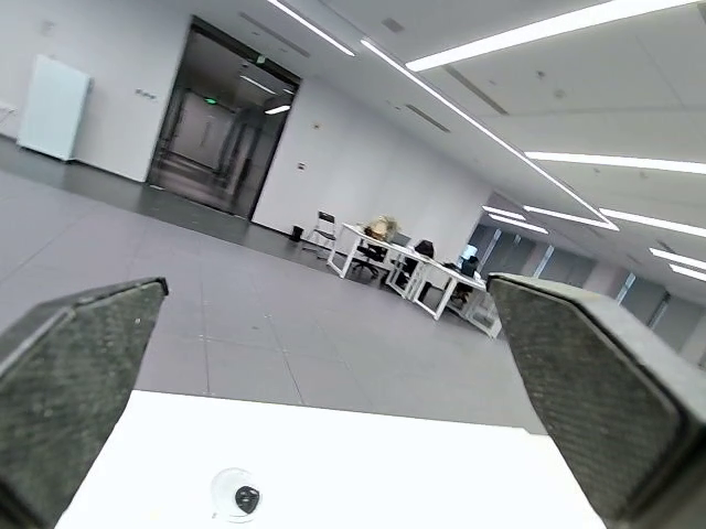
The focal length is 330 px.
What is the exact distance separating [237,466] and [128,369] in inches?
13.13

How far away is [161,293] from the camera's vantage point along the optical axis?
0.096 metres

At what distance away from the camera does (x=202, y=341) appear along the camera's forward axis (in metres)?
1.765

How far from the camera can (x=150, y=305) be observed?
3.52 inches

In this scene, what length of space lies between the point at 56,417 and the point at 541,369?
9.5cm

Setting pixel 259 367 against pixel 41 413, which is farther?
pixel 259 367

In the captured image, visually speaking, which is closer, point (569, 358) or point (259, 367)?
point (569, 358)

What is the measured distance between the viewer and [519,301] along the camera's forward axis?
7.9 cm

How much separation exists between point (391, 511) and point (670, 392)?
435mm

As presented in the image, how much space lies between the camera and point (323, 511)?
35.2 centimetres

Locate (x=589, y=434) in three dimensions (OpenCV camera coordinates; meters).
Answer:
(0.045, 0.029, 0.061)

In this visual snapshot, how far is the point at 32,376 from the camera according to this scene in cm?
5.3

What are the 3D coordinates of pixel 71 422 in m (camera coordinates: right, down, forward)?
(-0.051, 0.028, 0.062)

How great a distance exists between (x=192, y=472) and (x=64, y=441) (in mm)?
327

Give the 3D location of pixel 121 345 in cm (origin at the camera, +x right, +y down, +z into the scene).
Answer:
(-5.1, 1.7, 7.7)

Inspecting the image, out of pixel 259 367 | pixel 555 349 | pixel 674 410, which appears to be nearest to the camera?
pixel 674 410

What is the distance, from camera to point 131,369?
8.2cm

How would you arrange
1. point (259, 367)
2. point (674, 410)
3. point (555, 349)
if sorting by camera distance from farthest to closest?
point (259, 367) → point (555, 349) → point (674, 410)

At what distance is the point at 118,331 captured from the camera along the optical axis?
75mm

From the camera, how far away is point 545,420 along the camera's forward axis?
74 millimetres
